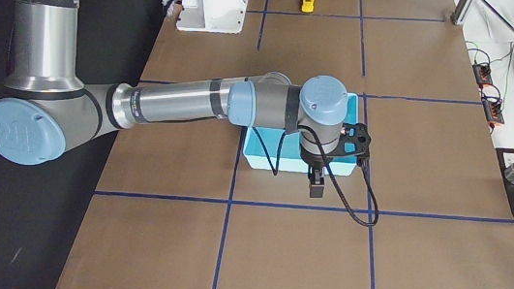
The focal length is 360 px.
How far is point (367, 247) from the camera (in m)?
0.953
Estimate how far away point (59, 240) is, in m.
1.044
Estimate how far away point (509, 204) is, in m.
1.028
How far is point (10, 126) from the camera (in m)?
0.565
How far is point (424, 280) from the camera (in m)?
0.908
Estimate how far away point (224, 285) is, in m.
0.901
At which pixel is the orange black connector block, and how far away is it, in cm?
(493, 107), 128.8 cm
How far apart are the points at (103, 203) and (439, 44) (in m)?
1.272
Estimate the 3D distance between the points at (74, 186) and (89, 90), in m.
0.565
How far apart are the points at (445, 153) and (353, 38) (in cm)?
55.5
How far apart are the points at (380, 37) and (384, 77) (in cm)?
19.8
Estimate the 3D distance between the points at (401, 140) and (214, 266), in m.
0.661
